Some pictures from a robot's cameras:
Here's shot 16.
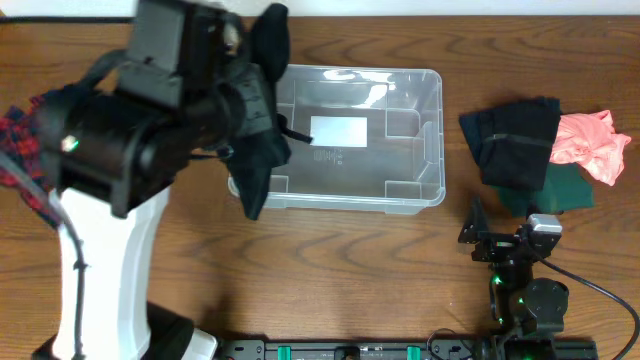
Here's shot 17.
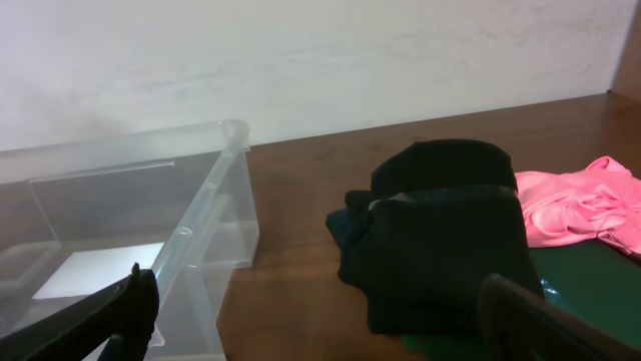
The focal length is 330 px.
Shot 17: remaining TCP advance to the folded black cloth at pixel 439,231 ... 11.5cm.
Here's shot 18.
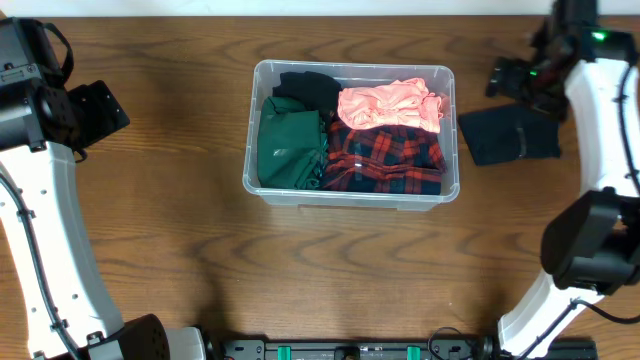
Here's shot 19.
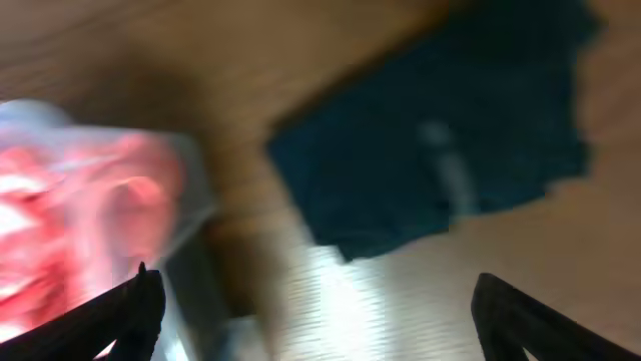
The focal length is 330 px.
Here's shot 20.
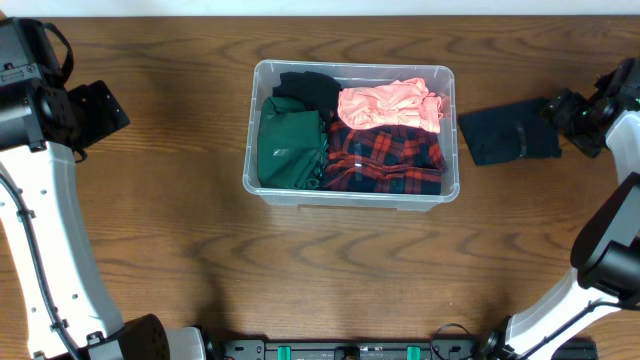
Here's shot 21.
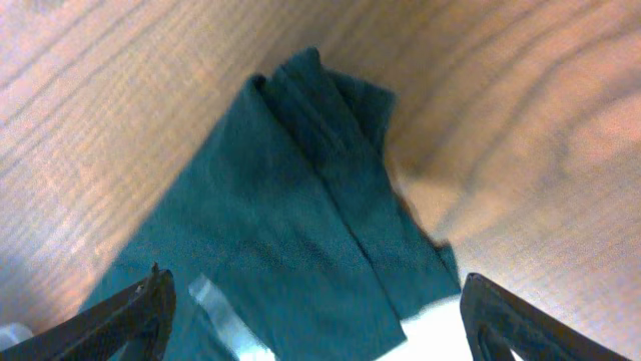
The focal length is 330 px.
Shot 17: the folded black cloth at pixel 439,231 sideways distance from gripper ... Right 8.3cm.
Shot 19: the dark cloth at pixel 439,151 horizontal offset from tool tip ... Right 8.3cm.
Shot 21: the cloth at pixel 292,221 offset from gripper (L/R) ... Left 1.3cm.
